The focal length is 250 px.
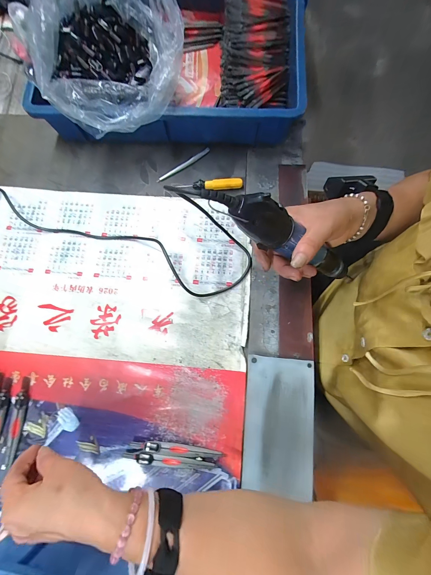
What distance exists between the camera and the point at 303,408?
346mm

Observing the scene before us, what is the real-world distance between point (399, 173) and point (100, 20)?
1.345 metres

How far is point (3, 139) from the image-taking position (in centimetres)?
45.8

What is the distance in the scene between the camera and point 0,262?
0.414 meters

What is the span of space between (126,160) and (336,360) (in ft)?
1.643

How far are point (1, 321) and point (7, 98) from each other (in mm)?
445

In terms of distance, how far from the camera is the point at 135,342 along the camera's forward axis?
382 millimetres

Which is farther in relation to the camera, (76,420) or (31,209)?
(31,209)

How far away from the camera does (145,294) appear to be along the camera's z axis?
399 mm

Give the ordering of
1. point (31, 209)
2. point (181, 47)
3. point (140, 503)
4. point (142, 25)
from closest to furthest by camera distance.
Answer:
point (140, 503) < point (181, 47) < point (142, 25) < point (31, 209)

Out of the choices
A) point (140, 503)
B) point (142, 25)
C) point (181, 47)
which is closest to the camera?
point (140, 503)

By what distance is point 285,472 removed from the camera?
1.083 feet

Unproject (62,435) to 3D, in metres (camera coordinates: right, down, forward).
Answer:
(-0.221, 0.214, 0.358)

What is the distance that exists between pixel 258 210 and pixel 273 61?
354 millimetres

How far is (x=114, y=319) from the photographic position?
39.2 centimetres

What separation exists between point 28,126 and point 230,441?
637 millimetres

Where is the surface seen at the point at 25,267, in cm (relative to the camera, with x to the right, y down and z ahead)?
(-31.5, -3.4, 41.2)

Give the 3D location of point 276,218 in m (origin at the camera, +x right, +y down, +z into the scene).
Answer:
(0.060, -0.068, 0.242)

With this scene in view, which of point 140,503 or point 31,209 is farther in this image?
point 31,209

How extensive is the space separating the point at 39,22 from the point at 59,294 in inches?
13.60

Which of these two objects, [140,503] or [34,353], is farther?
[34,353]

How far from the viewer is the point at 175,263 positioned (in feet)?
1.331

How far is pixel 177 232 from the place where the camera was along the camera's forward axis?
41.3 centimetres
